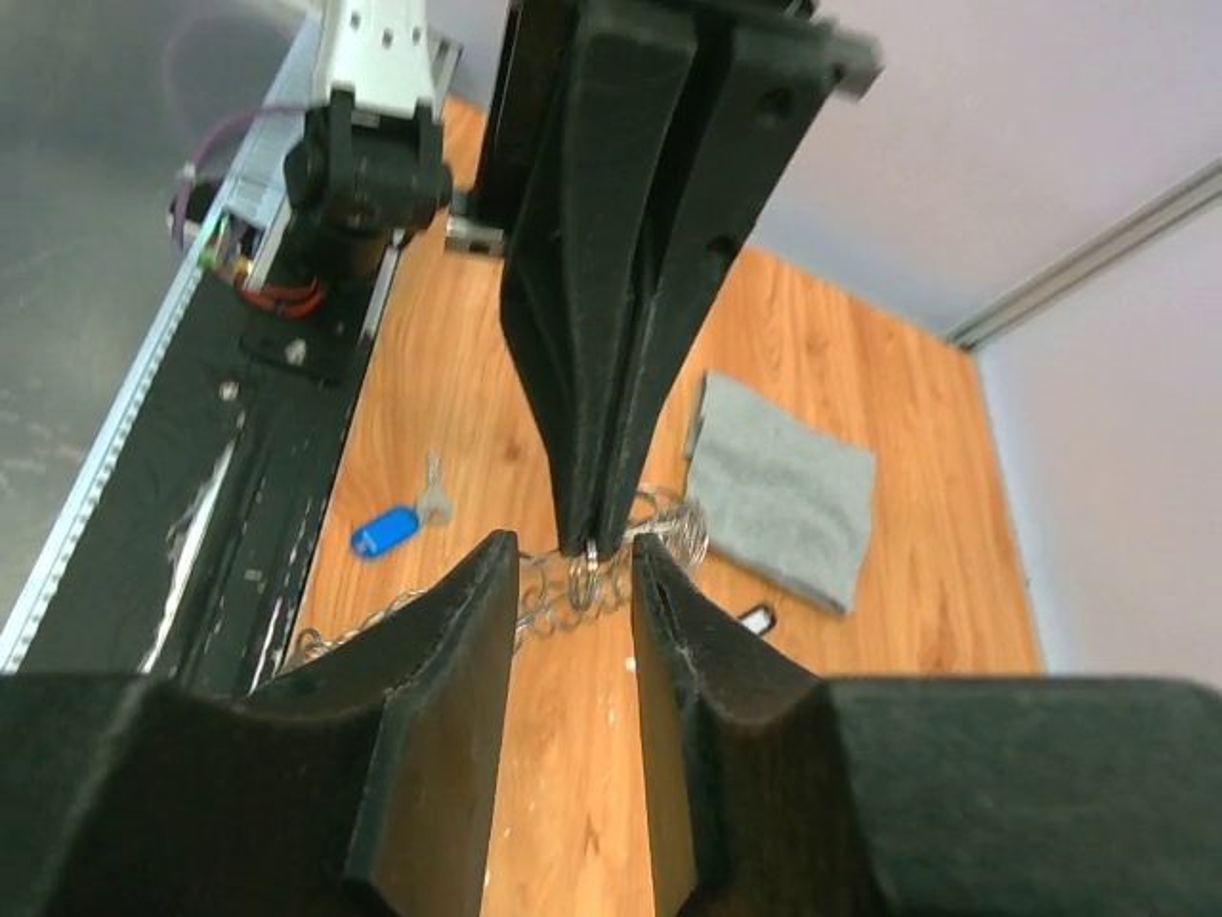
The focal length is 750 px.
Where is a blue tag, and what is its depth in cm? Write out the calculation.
Location: (396, 524)
Endpoints: (353, 550), (417, 514)
Apparent size = √((417 − 353)² + (550 − 514)²) = 73 px
Actual size ≈ 4.6 cm
Depth = focal length × actual size ÷ apparent size = 750 × 4.6 ÷ 73 = 47.3 cm
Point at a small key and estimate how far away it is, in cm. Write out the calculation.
Location: (434, 507)
Endpoints: (433, 451), (433, 524)
Apparent size = 524 − 451 = 73 px
Actual size ≈ 5.3 cm
Depth = focal length × actual size ÷ apparent size = 750 × 5.3 ÷ 73 = 54.5 cm
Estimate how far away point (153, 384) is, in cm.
44.5
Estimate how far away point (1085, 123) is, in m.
0.727
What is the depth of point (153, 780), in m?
0.034
